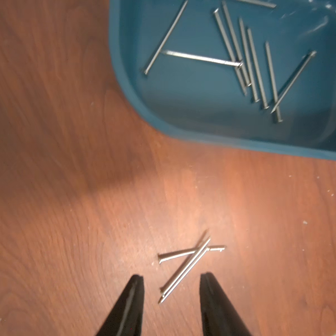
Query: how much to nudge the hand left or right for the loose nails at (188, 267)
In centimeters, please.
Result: Right by 1.5 cm.
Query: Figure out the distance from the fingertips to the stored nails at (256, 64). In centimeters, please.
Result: Approximately 20.2 cm.
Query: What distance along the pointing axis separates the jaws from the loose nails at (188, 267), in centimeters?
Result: Approximately 7.6 cm.
